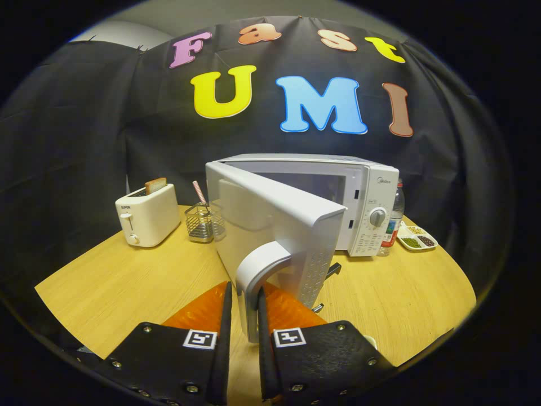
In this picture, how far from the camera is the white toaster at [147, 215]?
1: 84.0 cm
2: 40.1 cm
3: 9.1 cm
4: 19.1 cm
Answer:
2
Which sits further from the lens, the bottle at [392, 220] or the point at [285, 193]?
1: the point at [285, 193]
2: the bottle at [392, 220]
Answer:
2
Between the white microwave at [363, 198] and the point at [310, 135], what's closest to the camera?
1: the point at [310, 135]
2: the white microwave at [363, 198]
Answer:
2
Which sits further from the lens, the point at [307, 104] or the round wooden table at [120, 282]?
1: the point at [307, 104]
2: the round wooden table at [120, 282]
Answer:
1
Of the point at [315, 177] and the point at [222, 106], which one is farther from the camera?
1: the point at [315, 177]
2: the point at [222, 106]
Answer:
2
